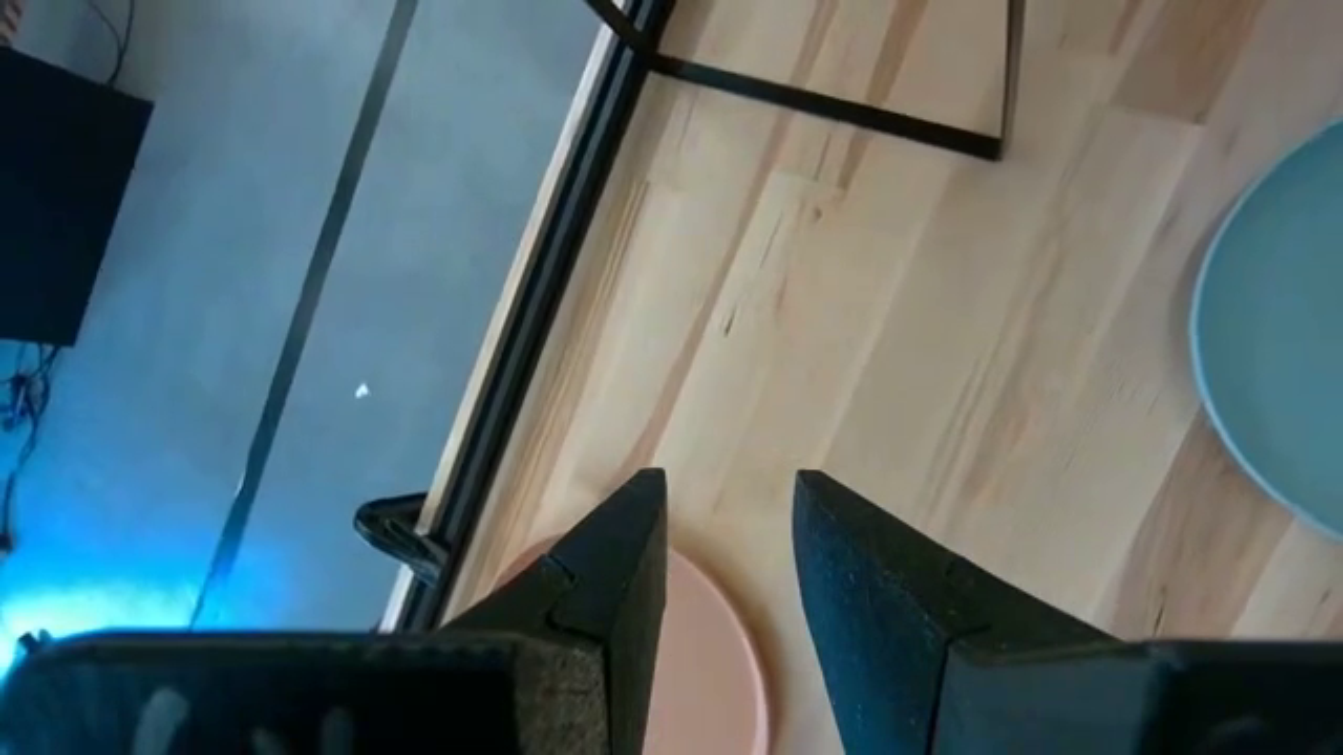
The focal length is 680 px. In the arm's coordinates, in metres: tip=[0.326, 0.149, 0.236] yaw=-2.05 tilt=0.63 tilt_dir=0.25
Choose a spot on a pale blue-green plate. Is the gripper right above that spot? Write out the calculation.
Pale blue-green plate: at (1266, 321)
Spot straight below the gripper: (922, 471)
Offset right in the picture ≈ 0.136 m
Offset up in the picture ≈ 0.059 m
Picture right, in the arm's axes = (cos(yaw), sin(yaw)) = (cos(-2.05), sin(-2.05)) = (-0.461, -0.887)
Picture up, in the arm's axes = (-sin(yaw), cos(yaw)) = (0.887, -0.461)
Move = offset right × picture right + offset up × picture up = 0.136 × (-0.461, -0.887) + 0.059 × (0.887, -0.461) = (-0.010, -0.148) m
Target = tip + move = (0.326, 0.149) + (-0.010, -0.148) = (0.316, 0.001) m
Distance to move = √((-0.010)² + (-0.148)²) = 0.148 m
Lined up (within 0.02 m)? 0.148 ≥ 0.02, so no
